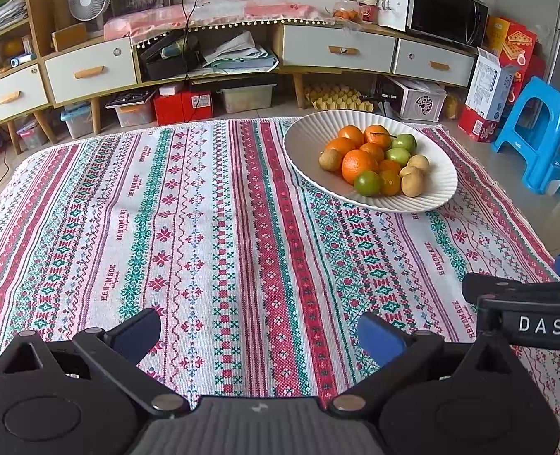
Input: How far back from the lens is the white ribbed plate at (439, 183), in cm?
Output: About 32.2 cm
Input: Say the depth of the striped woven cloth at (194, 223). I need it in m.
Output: About 0.293 m
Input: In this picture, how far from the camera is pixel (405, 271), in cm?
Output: About 27.2 cm
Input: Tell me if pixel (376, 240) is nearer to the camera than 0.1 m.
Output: No
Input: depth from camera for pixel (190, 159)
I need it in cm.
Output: About 37.8 cm
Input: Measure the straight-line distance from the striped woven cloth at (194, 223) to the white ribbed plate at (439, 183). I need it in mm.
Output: About 275 mm
